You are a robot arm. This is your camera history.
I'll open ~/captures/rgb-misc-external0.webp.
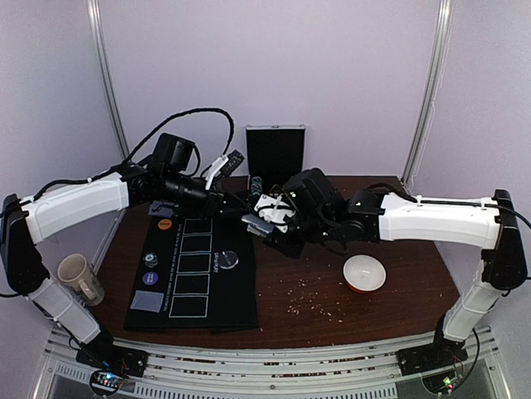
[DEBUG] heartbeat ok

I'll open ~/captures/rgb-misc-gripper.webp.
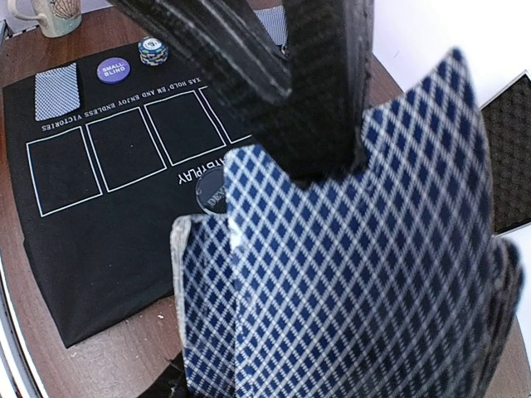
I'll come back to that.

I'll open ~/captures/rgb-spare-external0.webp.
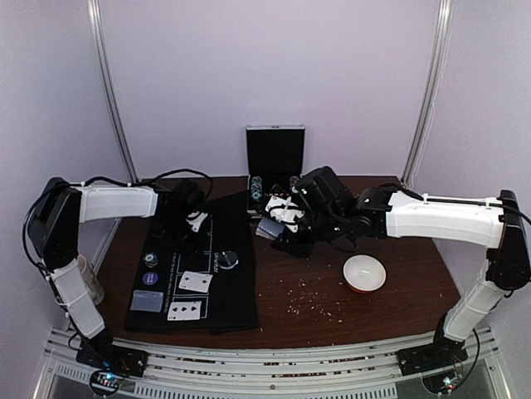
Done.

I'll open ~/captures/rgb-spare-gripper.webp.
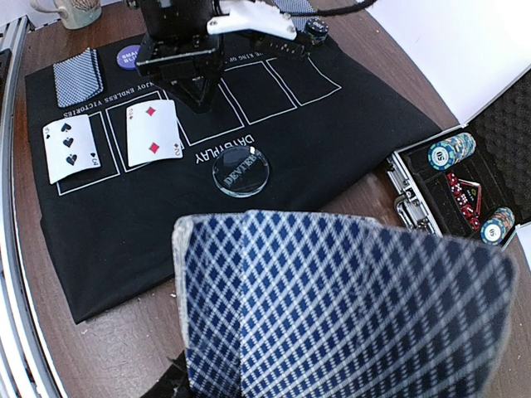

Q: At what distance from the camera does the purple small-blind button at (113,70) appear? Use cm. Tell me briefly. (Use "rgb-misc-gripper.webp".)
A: 31.6 centimeters.
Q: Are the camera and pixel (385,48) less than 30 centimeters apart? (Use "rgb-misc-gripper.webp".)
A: no
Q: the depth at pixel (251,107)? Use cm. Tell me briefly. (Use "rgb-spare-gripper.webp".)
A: 33.9 centimeters from the camera.
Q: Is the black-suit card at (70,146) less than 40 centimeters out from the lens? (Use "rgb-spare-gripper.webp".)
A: yes
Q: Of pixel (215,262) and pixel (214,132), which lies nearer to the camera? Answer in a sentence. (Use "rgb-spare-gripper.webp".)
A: Pixel (215,262) is closest.
